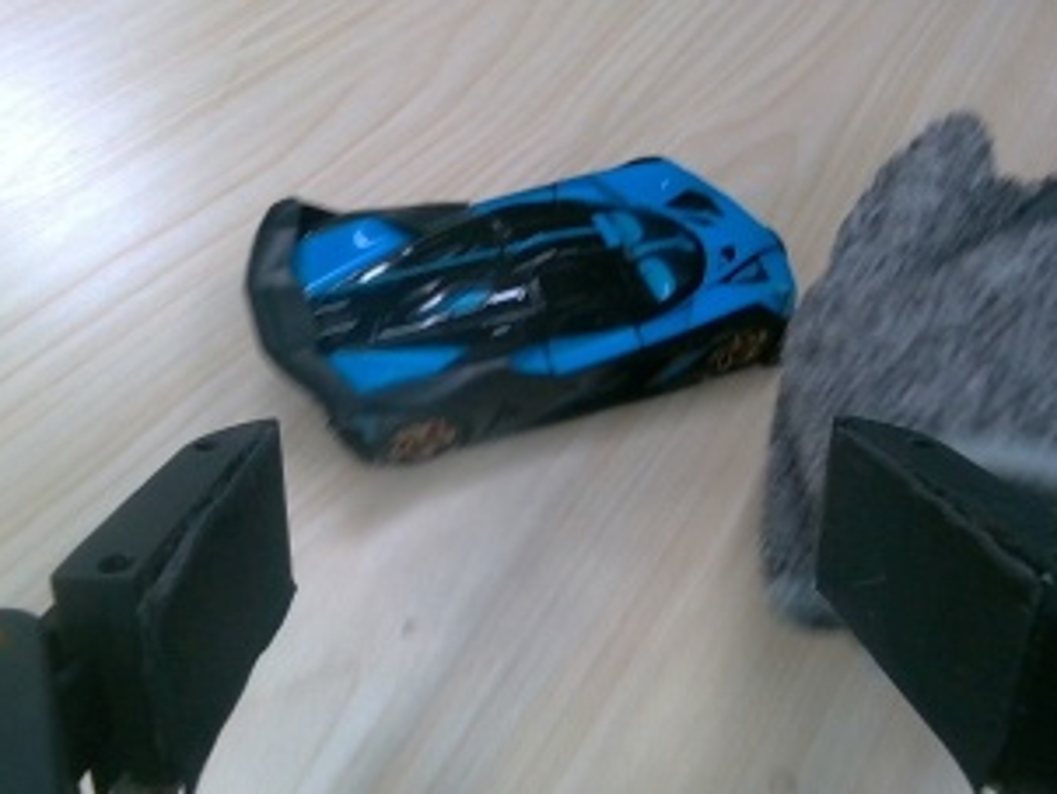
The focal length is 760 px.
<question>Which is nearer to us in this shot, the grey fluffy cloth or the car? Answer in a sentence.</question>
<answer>The grey fluffy cloth is nearer the lens.</answer>
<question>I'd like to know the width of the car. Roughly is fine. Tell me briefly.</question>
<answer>About 6 cm, judging by the image.</answer>
